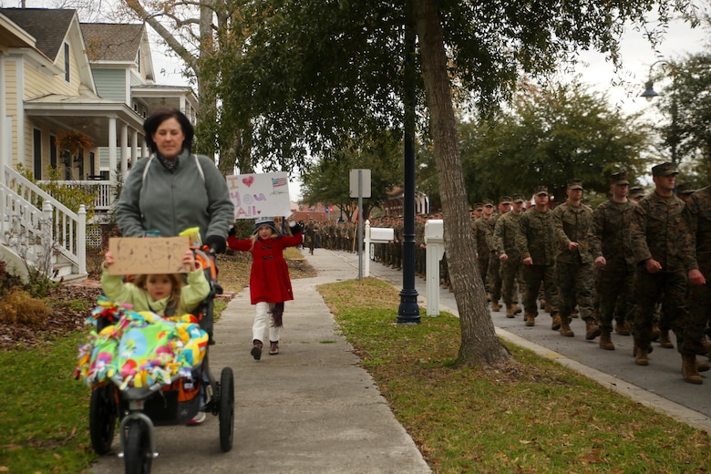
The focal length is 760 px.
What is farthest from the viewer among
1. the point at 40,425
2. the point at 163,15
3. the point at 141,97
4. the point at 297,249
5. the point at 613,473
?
the point at 297,249

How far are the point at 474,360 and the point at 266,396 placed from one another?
6.98 ft

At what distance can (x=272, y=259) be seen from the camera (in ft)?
27.8

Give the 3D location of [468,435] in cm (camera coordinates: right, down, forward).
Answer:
(79, 138, 530)

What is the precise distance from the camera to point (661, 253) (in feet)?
26.6

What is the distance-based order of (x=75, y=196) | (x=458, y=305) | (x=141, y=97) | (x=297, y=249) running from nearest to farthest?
(x=458, y=305)
(x=75, y=196)
(x=141, y=97)
(x=297, y=249)

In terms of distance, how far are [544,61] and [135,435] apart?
7606mm

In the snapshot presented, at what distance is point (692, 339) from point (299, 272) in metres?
17.6

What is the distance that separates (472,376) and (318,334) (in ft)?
11.9

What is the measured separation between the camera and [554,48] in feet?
31.6

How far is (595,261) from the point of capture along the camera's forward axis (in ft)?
31.0

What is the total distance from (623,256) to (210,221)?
6496mm

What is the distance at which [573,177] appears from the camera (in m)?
27.7

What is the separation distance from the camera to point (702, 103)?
25.4 metres

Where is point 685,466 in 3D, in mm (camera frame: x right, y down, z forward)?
(2031, 1409, 4699)

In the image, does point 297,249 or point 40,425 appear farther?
point 297,249

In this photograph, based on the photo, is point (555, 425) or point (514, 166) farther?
point (514, 166)

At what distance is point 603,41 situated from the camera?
9.13 m

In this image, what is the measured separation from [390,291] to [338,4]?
10167mm

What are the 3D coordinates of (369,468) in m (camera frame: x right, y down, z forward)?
(0.09, 1.39, 4.61)

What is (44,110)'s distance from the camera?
76.4 feet

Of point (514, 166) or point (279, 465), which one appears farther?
point (514, 166)

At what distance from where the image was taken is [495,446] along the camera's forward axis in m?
5.04
